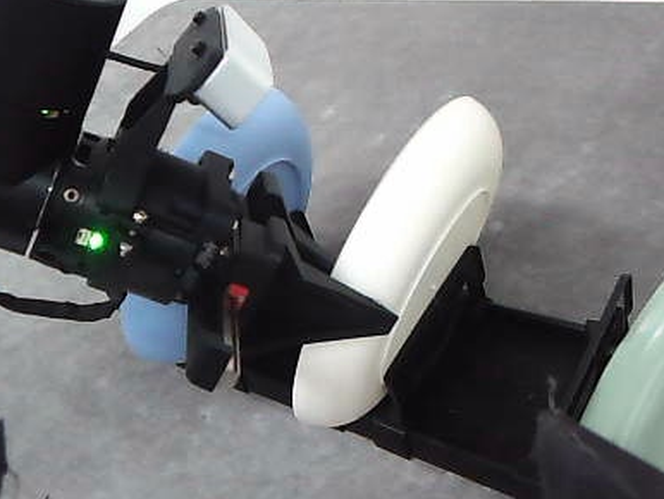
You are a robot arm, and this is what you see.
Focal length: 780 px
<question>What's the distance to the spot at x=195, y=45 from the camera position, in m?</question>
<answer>Maybe 0.311 m.</answer>
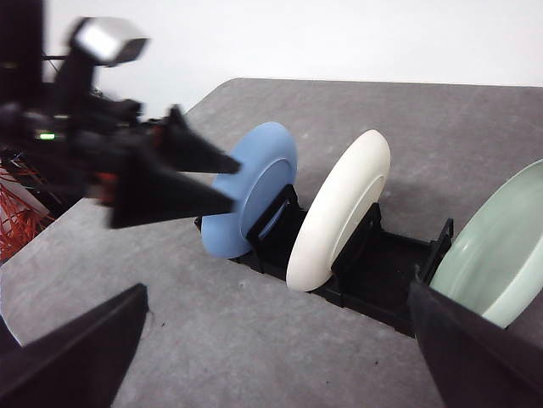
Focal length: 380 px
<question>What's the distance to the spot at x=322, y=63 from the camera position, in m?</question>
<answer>Maybe 0.864 m.</answer>
